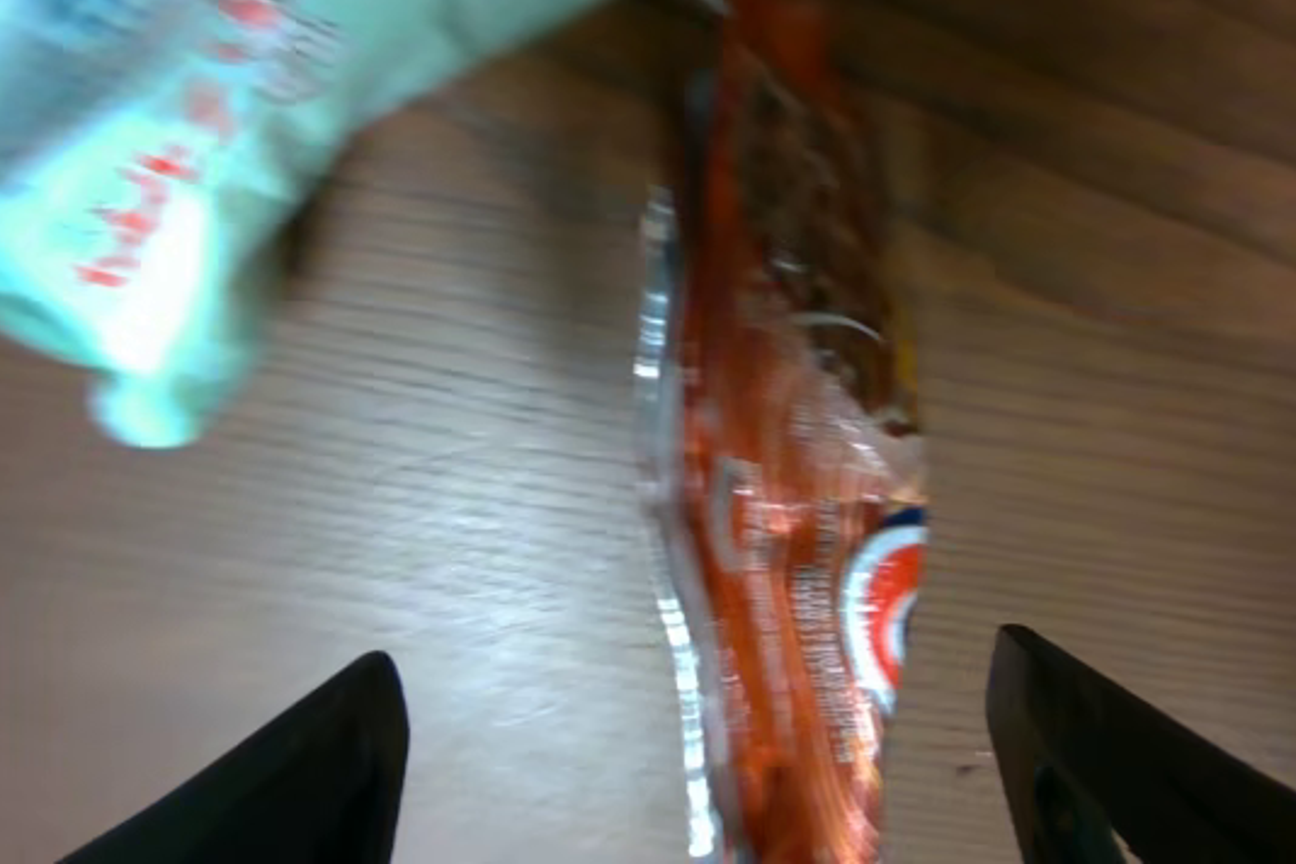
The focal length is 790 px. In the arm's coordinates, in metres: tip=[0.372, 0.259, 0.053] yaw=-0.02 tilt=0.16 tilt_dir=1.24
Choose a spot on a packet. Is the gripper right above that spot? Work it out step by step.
Packet: pixel (785, 486)
Going straight down, the gripper lands at: (663, 515)
Gap right in the picture ~ 0.017 m
Gap up in the picture ~ 0.019 m
Picture right, in the arm's axes = (cos(yaw), sin(yaw)) = (cos(-0.02), sin(-0.02)) = (1.000, -0.020)
Picture up, in the arm's axes = (-sin(yaw), cos(yaw)) = (0.020, 1.000)
Move = gap right * picture right + gap up * picture up = 0.017 * (1.000, -0.020) + 0.019 * (0.020, 1.000) = (0.017, 0.019) m
Goal = tip + move = (0.372, 0.259) + (0.017, 0.019) = (0.389, 0.278) m
Length of the move = sqrt(0.017**2 + 0.019**2) = 0.025 m
Lined up (within 0.02 m)? 0.025 >= 0.02, so no
